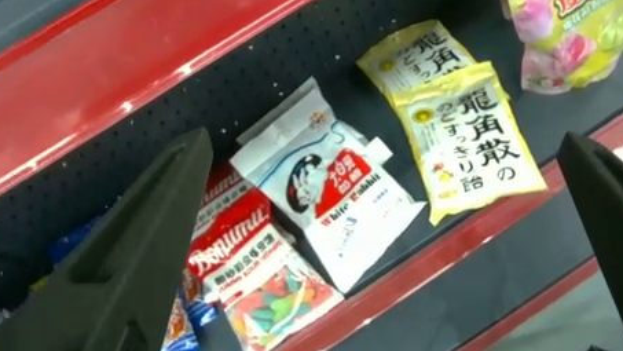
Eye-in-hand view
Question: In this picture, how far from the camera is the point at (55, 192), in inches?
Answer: 23.9in

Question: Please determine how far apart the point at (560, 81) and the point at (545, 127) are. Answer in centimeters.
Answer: 5.8cm

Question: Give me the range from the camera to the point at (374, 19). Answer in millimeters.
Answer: 627mm

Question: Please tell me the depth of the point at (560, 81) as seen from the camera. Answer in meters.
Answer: 0.525m

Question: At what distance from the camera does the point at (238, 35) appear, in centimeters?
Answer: 18.6cm

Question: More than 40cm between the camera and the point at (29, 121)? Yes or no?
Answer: no

